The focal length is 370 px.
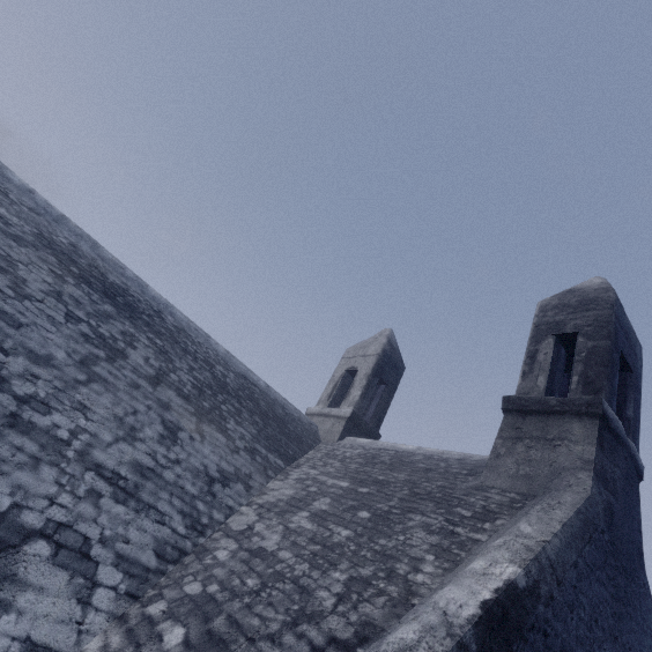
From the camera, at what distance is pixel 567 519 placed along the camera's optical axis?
149 inches

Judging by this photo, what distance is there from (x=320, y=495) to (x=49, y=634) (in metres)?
3.44

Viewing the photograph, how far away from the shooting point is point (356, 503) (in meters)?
5.10

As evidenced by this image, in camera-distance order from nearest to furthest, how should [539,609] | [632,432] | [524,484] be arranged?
[539,609]
[524,484]
[632,432]

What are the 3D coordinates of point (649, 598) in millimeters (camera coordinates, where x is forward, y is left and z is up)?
(4889, -4230, -3576)

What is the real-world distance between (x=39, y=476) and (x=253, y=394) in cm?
489

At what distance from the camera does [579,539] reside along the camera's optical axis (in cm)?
378

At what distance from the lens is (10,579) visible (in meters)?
2.82

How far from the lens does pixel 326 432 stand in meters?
9.58

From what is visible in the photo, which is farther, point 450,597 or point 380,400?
point 380,400

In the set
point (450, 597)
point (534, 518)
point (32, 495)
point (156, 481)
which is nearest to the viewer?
point (450, 597)

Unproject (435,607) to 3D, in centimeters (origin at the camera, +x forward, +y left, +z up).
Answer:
(265, -78, -202)

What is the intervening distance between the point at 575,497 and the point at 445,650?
9.47ft

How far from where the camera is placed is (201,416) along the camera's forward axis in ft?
20.0

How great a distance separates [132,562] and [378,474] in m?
3.79

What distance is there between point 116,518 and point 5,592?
1.09 meters

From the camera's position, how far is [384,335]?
1169 cm

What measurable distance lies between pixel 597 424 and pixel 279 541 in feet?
14.3

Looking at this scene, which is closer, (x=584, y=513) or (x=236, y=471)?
(x=584, y=513)

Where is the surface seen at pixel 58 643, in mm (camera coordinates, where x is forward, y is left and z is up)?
(2793, 2060, -2446)

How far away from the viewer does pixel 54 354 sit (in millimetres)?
4571

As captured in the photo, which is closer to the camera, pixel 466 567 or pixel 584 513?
pixel 466 567

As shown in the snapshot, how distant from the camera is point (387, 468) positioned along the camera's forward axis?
6479 millimetres
